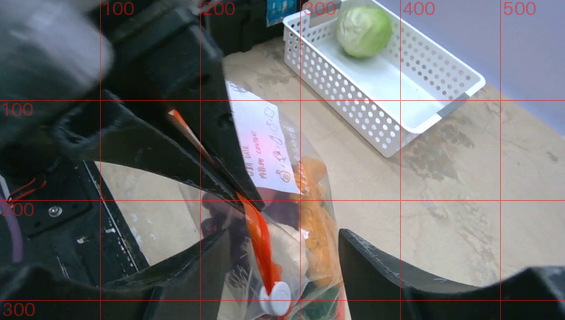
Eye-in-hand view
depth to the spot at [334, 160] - 17.7 inches
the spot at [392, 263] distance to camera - 3.7 inches
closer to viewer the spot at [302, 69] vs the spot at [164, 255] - The spot at [164, 255]
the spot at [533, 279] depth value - 1.4 inches
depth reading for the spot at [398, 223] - 15.9 inches
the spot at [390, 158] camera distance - 18.3 inches
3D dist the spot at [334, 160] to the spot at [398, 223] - 5.1 inches
